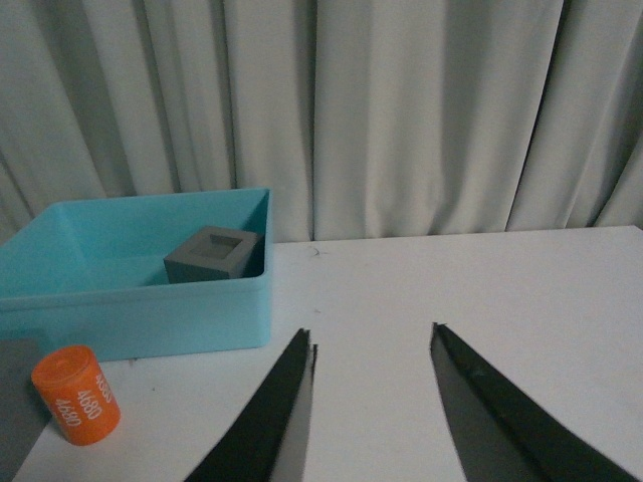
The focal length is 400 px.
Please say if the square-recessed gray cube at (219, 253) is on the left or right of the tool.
left
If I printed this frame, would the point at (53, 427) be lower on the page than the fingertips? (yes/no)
Yes.
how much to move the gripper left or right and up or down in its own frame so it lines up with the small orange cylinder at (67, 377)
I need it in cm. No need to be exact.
left: 22, down: 19
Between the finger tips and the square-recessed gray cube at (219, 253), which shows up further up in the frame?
The square-recessed gray cube at (219, 253).
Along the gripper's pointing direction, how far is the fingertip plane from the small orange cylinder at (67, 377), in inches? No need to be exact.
6
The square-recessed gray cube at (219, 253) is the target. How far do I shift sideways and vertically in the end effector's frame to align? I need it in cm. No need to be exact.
left: 14, down: 19
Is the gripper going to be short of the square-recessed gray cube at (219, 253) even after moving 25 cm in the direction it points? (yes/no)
Yes.
